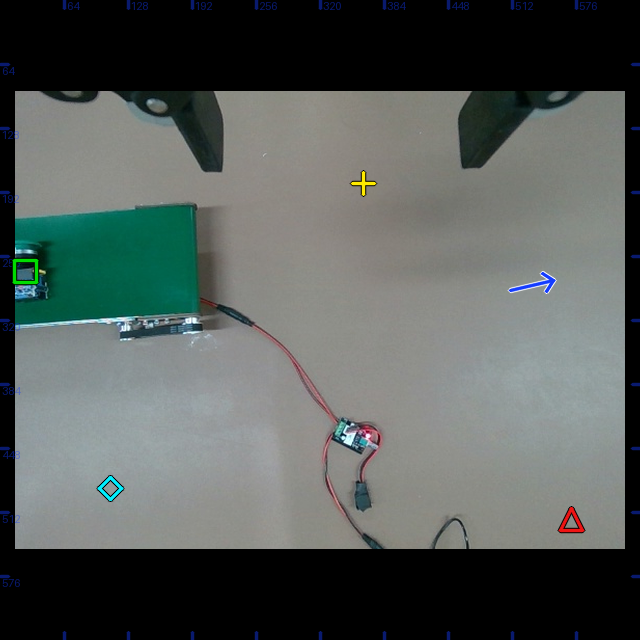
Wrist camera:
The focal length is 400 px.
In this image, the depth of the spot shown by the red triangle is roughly 58 cm.
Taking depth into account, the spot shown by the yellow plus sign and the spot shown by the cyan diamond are 58 cm apart.
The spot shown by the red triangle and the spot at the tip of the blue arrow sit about 35 cm from each other.
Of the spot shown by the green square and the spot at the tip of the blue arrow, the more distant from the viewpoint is the spot at the tip of the blue arrow.
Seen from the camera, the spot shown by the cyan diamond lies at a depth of 57 cm.
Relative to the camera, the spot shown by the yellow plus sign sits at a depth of 62 cm.
